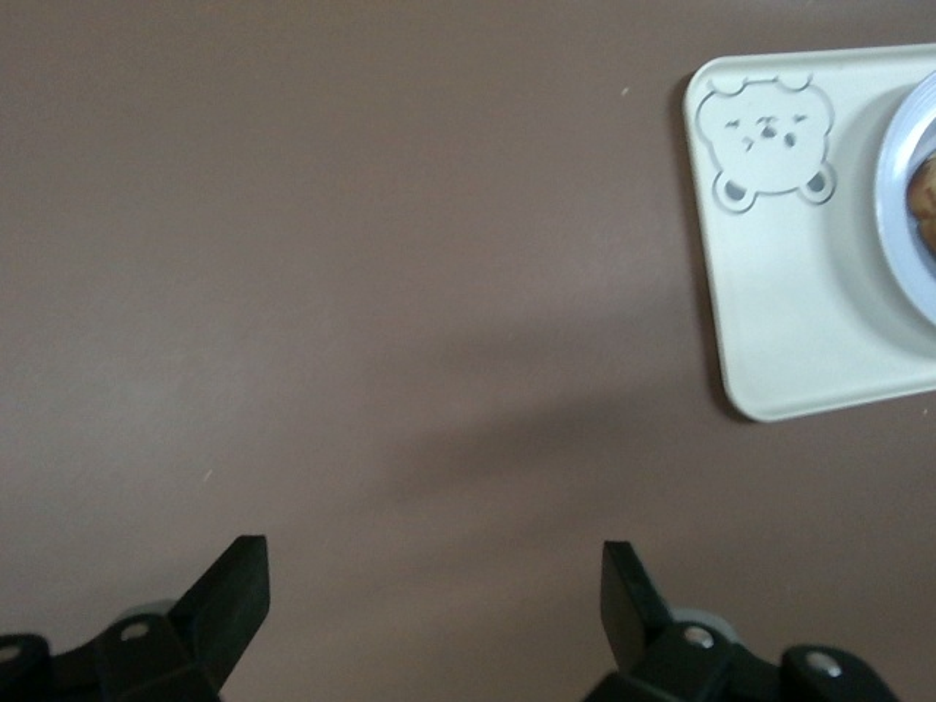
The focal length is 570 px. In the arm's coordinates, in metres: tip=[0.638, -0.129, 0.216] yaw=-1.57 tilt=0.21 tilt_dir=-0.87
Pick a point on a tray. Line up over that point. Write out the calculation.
Tray: at (790, 293)
Where the gripper would land: (406, 465)
Error right in the image ≈ 0.291 m
Error up in the image ≈ 0.119 m
Image right, in the arm's axes = (cos(yaw), sin(yaw)) = (cos(-1.57), sin(-1.57)) = (0.001, -1.000)
Image up, in the arm's axes = (-sin(yaw), cos(yaw)) = (1.000, 0.001)
Move = error right × image right + error up × image up = 0.291 × (0.001, -1.000) + 0.119 × (1.000, 0.001) = (0.119, -0.291) m
Goal = tip + move = (0.638, -0.129) + (0.119, -0.291) = (0.757, -0.420) m
Distance to move = √(0.119² + (-0.291)²) = 0.314 m
Lined up before moving (within 0.02 m)? 0.314 ≥ 0.02, so no
